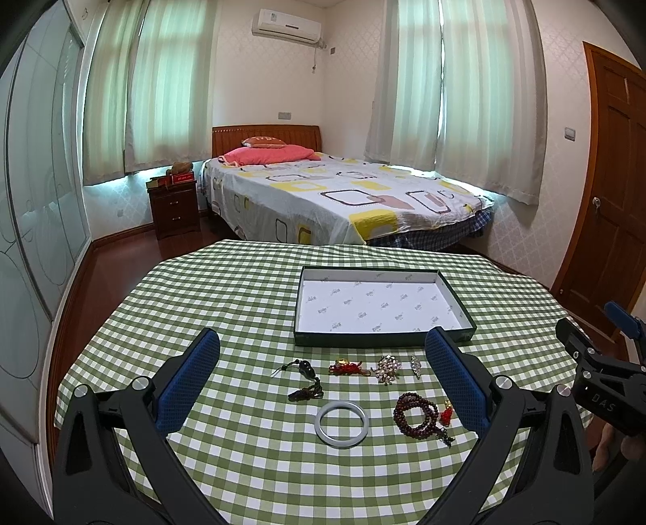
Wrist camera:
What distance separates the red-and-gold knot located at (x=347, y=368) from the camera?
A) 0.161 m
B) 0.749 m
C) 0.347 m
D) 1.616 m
C
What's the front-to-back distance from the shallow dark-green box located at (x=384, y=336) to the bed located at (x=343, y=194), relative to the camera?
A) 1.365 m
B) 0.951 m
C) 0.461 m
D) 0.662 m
D
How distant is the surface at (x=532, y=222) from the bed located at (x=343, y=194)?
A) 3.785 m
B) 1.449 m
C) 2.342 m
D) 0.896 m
B
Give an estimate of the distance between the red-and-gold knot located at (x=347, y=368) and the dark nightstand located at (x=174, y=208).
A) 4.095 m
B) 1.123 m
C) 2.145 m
C
